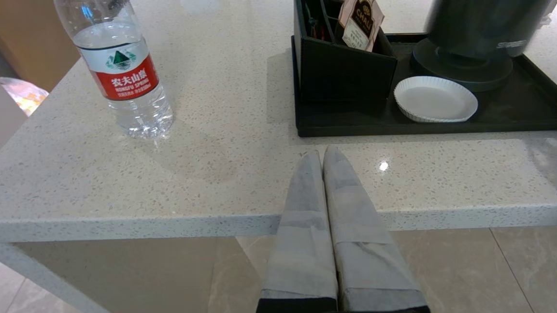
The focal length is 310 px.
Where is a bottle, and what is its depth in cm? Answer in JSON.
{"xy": [100, 22], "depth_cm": 27.2}
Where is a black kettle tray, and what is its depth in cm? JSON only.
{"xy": [529, 105], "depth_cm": 41.2}
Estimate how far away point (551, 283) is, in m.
1.101
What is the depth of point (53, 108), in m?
0.422
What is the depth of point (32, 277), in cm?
39.9
